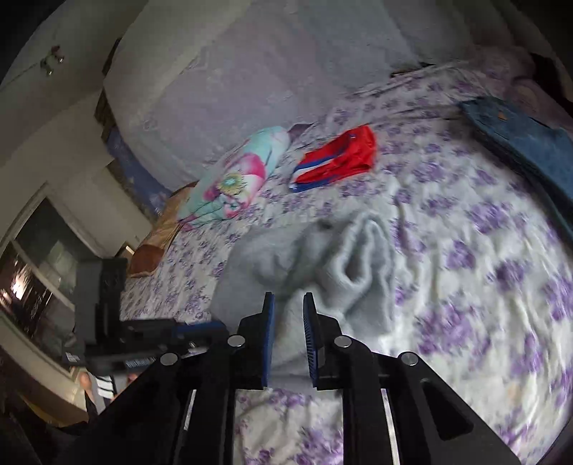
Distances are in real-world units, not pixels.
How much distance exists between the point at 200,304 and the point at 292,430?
0.335 metres

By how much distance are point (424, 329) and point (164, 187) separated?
1.528 metres

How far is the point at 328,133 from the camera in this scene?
0.676 meters

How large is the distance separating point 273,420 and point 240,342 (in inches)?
7.81

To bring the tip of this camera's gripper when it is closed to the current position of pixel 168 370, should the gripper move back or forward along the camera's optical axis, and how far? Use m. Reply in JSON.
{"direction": "back", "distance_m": 0.070}

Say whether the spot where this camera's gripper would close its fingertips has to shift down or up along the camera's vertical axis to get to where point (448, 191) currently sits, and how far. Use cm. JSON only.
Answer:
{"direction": "up", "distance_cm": 12.1}

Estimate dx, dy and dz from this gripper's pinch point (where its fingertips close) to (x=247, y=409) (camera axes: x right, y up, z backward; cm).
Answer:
(-5.2, -17.1, -8.8)

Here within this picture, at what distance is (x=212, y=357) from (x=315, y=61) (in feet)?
2.715

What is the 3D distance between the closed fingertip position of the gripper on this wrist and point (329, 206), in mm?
331

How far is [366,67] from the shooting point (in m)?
0.494

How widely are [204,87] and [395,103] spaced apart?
2.473 feet

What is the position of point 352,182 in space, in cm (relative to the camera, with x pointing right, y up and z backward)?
(13.7, 13.1, -44.3)

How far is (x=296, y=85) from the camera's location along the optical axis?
0.664 meters

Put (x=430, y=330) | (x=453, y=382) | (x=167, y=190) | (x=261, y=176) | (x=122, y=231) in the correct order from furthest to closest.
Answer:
(x=122, y=231) → (x=167, y=190) → (x=261, y=176) → (x=430, y=330) → (x=453, y=382)

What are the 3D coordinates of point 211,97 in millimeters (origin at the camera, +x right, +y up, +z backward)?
(-330, 632, -760)

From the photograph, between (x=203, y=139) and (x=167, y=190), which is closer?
(x=203, y=139)

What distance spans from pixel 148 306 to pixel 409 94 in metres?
1.024

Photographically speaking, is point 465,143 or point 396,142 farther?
point 396,142

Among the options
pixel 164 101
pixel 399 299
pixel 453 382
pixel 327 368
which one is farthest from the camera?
pixel 164 101

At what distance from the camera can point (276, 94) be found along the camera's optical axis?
0.717 m

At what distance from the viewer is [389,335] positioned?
205 mm

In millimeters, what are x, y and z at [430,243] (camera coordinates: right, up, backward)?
(189, 0, -250)

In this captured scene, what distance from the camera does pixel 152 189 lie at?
141.9 cm

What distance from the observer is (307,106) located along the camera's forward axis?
725 mm

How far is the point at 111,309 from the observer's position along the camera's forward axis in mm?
154

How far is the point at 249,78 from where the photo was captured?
26.58 inches

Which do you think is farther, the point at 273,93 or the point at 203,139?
the point at 203,139
